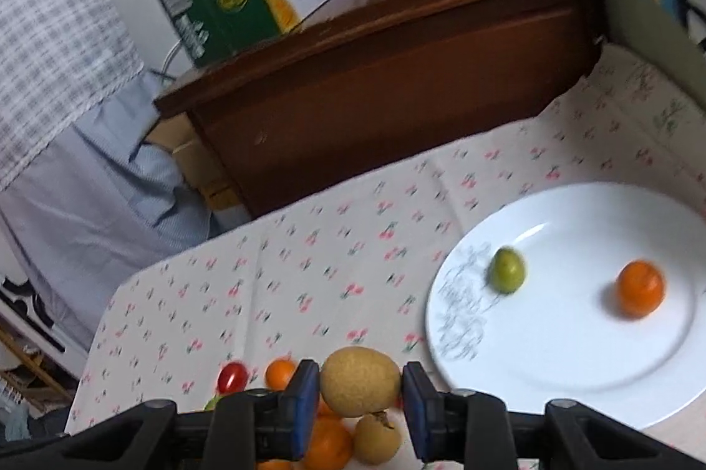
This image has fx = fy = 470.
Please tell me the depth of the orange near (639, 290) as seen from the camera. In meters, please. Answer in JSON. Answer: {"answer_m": 0.226}
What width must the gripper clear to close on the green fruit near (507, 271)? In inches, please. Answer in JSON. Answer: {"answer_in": 1.0}
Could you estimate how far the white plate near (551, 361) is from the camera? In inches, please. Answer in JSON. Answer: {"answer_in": 9.7}
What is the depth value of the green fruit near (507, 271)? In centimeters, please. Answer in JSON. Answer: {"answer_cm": 28.5}
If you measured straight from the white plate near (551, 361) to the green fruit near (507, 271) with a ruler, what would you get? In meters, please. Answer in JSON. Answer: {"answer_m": 0.066}
